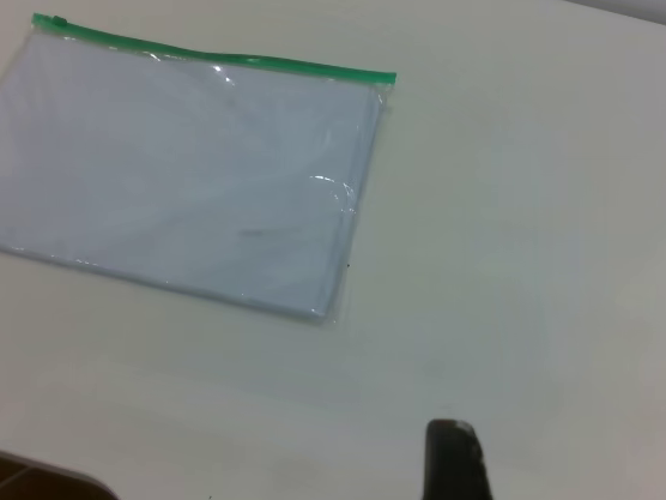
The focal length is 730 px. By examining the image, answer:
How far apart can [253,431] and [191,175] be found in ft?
0.682

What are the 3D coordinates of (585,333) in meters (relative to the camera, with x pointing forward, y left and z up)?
(0.500, -0.172, -0.058)

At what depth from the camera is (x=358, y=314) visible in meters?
0.497

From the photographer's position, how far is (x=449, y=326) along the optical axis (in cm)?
49.6

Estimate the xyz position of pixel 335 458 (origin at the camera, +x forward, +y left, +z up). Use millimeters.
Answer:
(441, -2, -127)

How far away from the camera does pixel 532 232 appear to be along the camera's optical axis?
0.545 meters

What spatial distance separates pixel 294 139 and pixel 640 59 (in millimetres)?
324

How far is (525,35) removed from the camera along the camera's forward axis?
66.6 cm

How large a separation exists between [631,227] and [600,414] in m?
0.158

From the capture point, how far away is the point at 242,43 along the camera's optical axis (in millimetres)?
636

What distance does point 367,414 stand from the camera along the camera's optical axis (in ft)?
1.502

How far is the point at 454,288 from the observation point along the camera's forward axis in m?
0.513

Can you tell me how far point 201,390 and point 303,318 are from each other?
0.083 m

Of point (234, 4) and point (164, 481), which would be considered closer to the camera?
point (164, 481)

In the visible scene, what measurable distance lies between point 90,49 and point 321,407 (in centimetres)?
36.8

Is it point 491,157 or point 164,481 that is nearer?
point 164,481

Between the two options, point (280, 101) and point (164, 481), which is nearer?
point (164, 481)

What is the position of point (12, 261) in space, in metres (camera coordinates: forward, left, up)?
(0.503, 0.220, -0.008)

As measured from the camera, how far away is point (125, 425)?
444 millimetres

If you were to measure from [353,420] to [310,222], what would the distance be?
15.5 centimetres

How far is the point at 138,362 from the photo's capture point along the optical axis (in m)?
0.467
